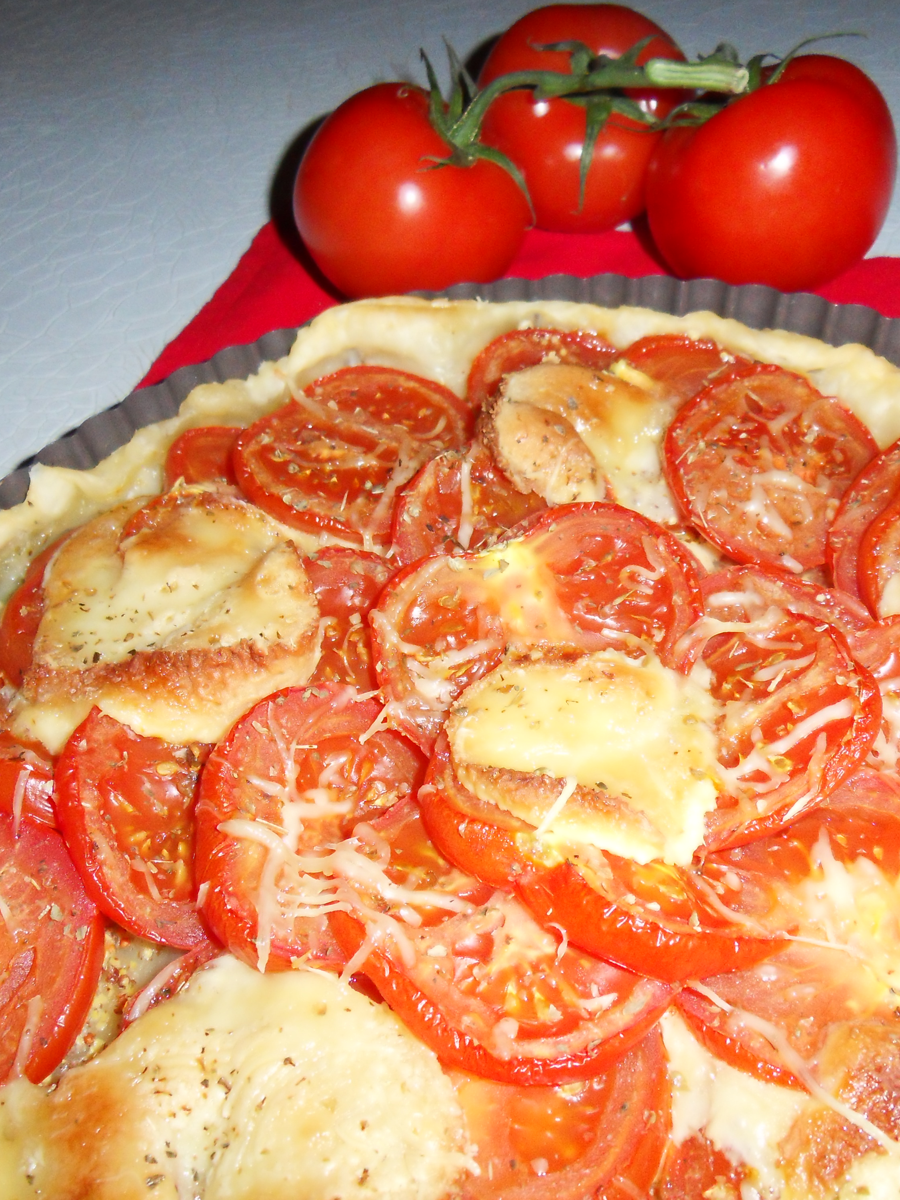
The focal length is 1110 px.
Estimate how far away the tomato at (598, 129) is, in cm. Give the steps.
Edge pixels: (583, 4), (583, 232)
Physical size ≈ 6.9 cm
Apparent size = 232 - 4 = 228 px
Depth = focal length × physical size / apparent size = 1110 × 6.9 / 228 = 33.6 cm
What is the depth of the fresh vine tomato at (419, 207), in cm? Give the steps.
Edge pixels: (292, 204), (529, 204)
Physical size ≈ 6.6 cm
Apparent size = 529 - 292 = 237 px
Depth = focal length × physical size / apparent size = 1110 × 6.6 / 237 = 30.9 cm
